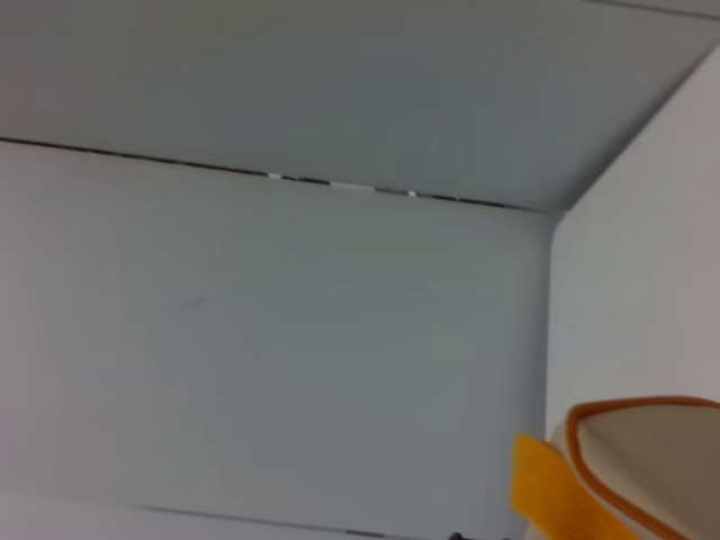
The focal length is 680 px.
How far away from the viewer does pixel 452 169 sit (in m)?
0.799

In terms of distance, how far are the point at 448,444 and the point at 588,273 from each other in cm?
26.2

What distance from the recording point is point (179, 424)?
0.812 meters

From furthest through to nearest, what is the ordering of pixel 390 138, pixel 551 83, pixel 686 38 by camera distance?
pixel 390 138 > pixel 551 83 > pixel 686 38

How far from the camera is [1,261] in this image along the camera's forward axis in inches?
33.76

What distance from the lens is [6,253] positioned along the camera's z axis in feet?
2.823

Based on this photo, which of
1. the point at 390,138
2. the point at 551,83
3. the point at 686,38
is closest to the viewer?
the point at 686,38

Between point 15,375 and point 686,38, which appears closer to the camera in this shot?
point 686,38

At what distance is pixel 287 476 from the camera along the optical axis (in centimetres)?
80.4

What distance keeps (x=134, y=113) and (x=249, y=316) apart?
27.2 cm

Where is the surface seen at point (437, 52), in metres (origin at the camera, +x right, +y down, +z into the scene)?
(0.061, -0.193, 0.601)

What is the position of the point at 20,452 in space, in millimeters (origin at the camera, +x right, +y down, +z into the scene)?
(-403, 211, 800)

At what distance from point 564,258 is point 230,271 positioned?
413mm

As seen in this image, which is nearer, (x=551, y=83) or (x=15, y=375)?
(x=551, y=83)

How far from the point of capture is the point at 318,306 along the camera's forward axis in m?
0.853

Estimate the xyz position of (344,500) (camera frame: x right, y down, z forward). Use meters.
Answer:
(-0.027, 0.267, 0.801)

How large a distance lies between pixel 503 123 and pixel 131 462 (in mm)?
567

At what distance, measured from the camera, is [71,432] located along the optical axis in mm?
807

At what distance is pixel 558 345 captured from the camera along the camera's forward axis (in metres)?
0.811

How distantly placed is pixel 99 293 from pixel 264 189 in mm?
242

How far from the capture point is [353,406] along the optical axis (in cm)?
82.6

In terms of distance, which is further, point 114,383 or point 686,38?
point 114,383

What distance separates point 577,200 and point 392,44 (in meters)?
0.343
